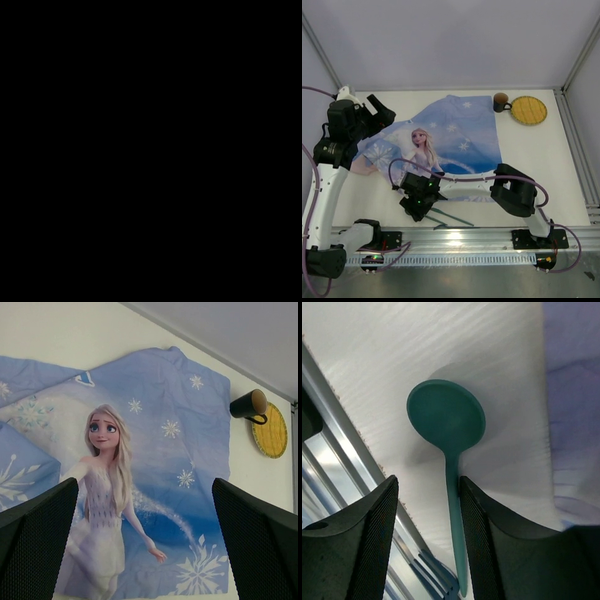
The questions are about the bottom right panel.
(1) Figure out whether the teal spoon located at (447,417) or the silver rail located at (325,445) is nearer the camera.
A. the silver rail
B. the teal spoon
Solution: B
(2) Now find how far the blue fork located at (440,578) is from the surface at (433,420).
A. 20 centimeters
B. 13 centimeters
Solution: B
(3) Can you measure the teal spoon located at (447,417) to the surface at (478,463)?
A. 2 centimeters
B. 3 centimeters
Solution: B
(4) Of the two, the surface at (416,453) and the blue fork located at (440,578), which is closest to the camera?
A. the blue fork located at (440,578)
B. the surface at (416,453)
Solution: B
